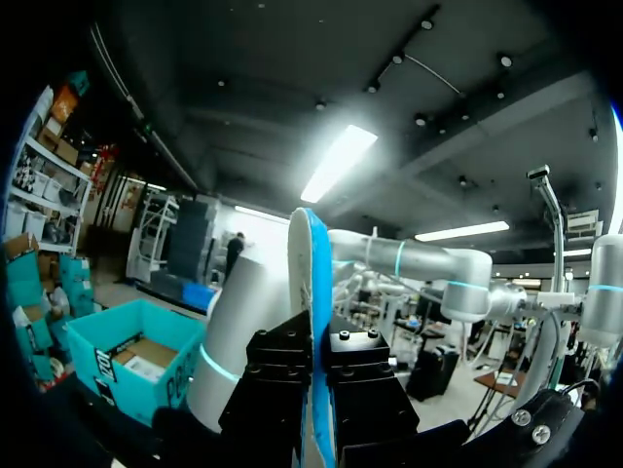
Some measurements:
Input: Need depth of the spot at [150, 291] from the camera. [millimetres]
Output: 1099 millimetres
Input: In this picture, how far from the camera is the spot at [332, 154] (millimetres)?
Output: 1948 millimetres
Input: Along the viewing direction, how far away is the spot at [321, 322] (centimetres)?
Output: 9.0 centimetres
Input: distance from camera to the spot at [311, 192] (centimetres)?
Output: 288.3 centimetres
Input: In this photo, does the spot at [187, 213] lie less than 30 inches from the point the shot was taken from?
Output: No
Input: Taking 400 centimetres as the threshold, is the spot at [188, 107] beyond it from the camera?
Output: No
